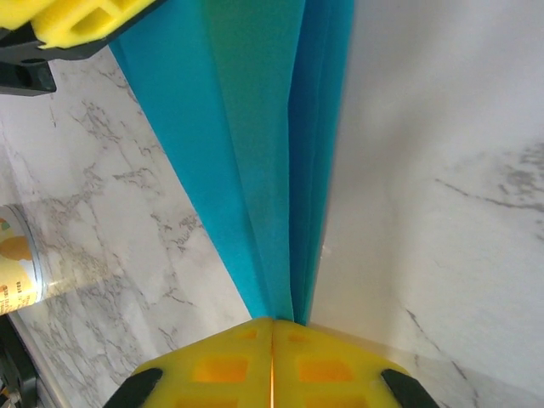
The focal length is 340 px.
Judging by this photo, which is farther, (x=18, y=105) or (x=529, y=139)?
(x=18, y=105)

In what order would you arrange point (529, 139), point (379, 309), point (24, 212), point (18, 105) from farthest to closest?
1. point (24, 212)
2. point (18, 105)
3. point (379, 309)
4. point (529, 139)

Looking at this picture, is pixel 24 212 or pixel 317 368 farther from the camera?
pixel 24 212

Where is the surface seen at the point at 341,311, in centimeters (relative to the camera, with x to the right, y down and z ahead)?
(1.7, 2.5, 8.1)

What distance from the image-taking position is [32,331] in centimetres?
26.3

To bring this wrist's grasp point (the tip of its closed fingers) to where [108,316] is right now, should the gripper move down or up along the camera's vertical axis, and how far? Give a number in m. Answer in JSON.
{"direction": "down", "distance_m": 0.019}

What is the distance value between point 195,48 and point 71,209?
11.9 cm

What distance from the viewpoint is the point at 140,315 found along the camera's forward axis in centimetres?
14.5

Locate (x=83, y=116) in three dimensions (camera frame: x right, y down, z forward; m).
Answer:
(-0.081, -0.039, 0.144)

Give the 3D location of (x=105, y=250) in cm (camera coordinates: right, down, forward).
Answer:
(-7.7, 2.0, 15.4)

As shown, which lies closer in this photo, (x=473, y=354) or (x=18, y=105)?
(x=473, y=354)

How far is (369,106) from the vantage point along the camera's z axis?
2.66 inches

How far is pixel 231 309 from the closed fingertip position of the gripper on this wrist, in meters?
0.019

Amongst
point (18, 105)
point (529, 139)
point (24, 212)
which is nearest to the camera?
point (529, 139)

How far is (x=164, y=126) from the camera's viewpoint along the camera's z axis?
0.110 meters

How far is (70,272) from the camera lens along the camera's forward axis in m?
0.187

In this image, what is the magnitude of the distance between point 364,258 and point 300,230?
18mm

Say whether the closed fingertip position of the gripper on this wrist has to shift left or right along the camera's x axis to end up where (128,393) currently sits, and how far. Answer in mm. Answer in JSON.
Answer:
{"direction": "left", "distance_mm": 25}

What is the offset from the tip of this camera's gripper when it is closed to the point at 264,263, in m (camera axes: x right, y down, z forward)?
(-0.003, -0.020, 0.001)

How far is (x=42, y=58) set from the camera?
86 millimetres

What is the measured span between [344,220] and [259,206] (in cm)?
2.6

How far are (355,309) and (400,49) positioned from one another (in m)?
0.056

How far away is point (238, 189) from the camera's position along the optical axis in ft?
0.318

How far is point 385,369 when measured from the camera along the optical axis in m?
0.064

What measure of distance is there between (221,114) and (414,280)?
66 mm

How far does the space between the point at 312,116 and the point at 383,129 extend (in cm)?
1.8

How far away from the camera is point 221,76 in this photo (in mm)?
93
